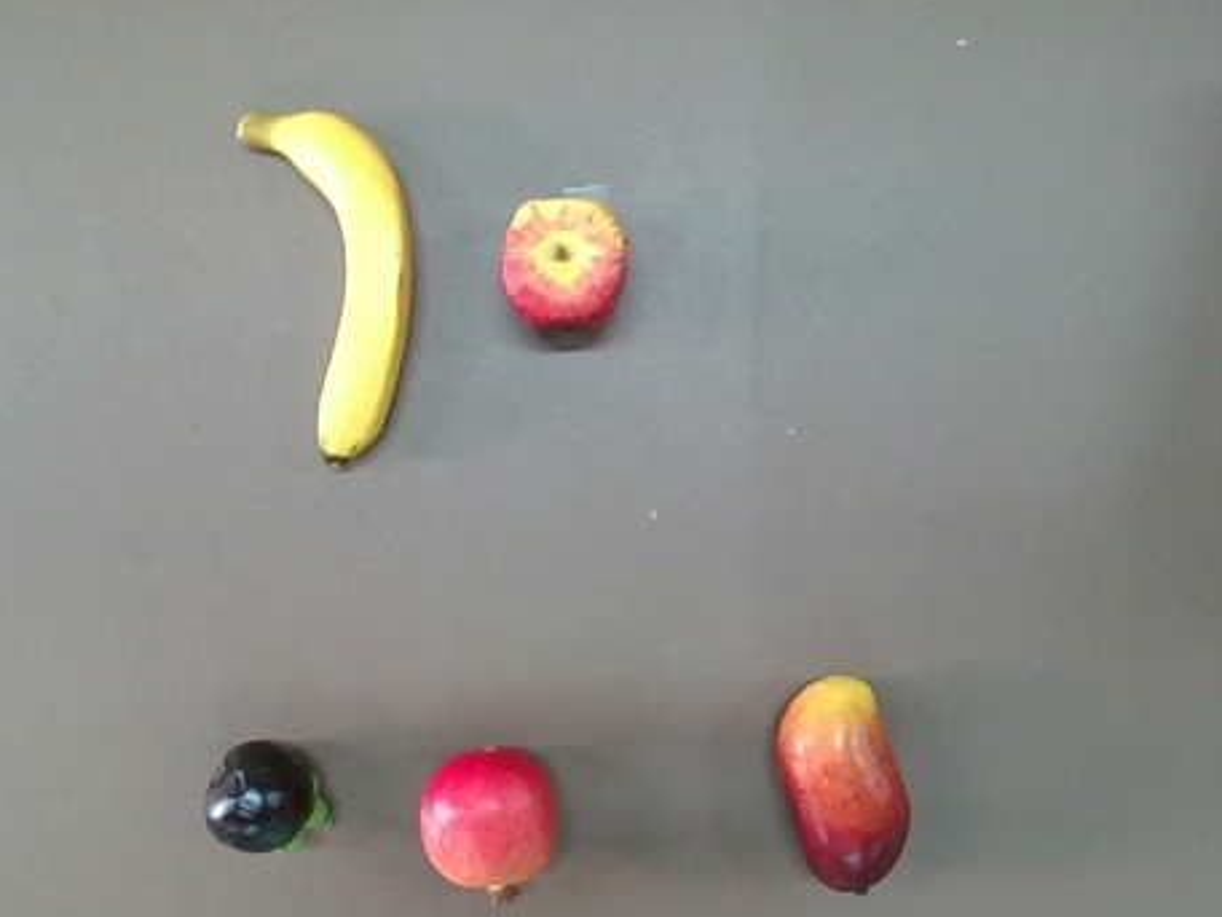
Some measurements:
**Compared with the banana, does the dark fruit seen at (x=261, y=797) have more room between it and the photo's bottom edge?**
no

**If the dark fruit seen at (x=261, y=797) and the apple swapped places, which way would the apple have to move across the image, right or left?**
left

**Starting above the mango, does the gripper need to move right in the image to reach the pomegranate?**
no

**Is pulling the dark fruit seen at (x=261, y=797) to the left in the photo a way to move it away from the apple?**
yes

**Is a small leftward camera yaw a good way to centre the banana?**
yes

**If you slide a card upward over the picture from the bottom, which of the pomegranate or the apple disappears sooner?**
the pomegranate

